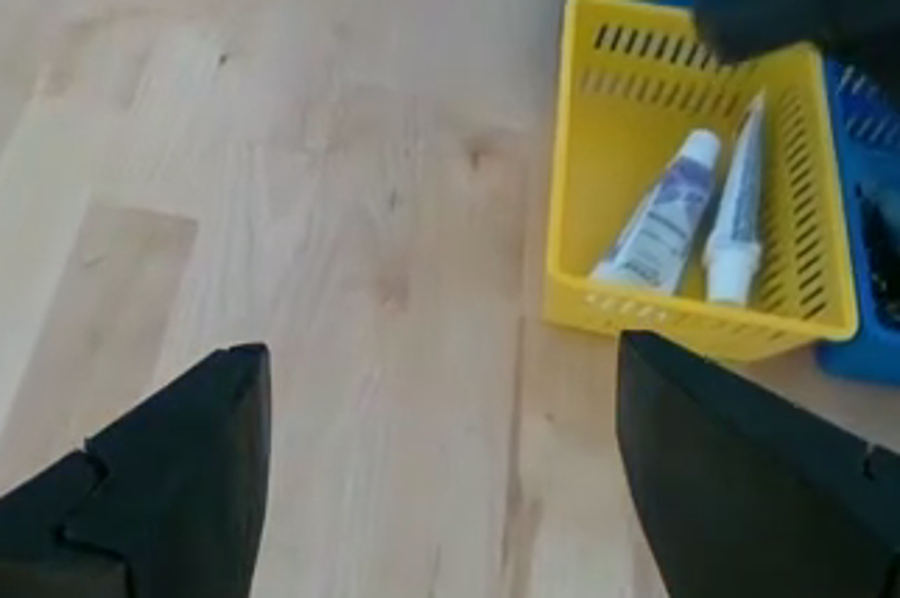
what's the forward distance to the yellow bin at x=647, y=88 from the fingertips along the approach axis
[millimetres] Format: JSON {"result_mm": 325}
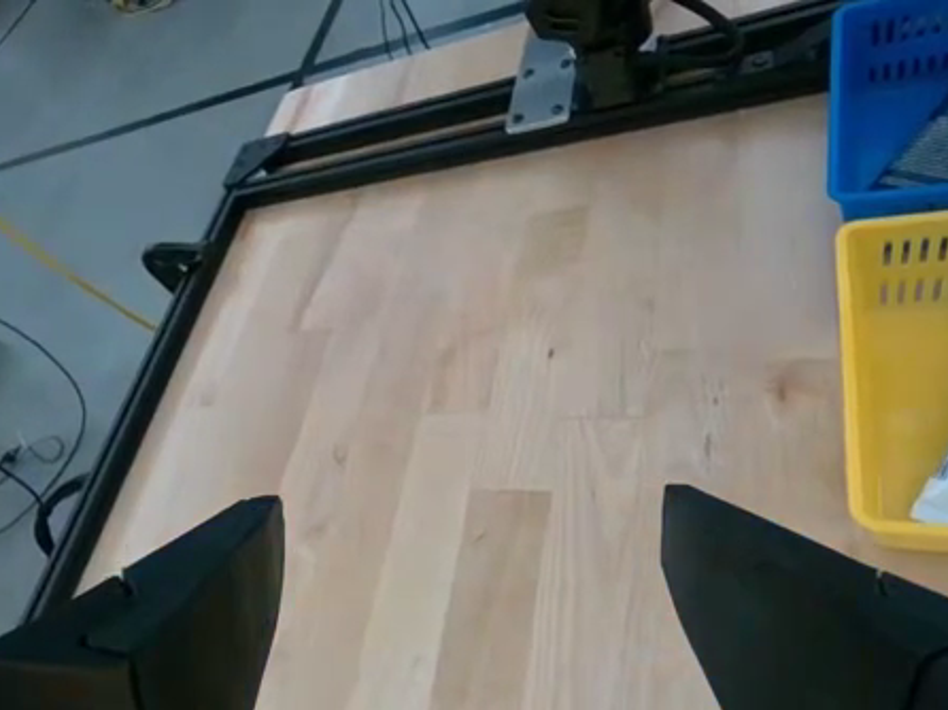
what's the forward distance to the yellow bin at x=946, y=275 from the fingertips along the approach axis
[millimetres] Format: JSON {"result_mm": 223}
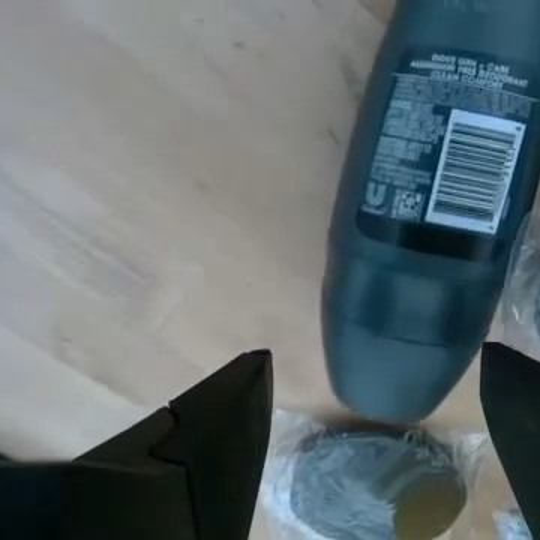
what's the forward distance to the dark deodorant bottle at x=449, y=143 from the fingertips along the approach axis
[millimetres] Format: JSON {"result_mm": 8}
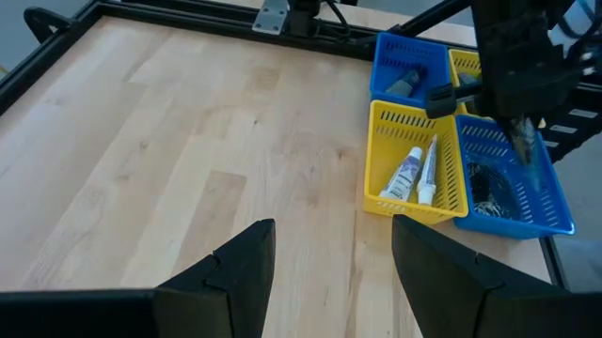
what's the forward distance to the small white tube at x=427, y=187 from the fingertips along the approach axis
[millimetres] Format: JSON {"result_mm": 252}
